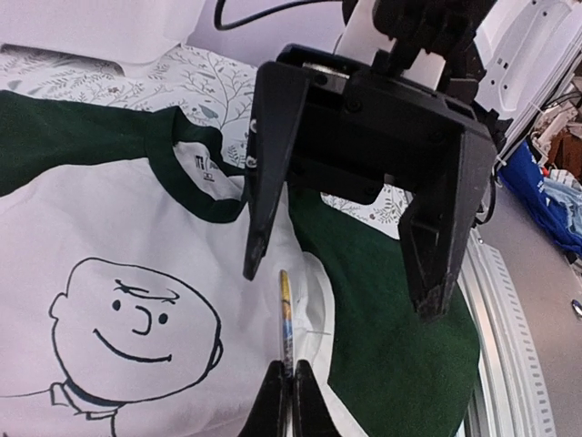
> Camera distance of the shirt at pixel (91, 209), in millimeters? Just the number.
188
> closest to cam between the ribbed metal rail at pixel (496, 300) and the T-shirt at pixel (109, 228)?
T-shirt
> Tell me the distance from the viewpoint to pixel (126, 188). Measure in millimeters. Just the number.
211
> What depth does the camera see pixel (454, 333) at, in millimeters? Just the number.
214
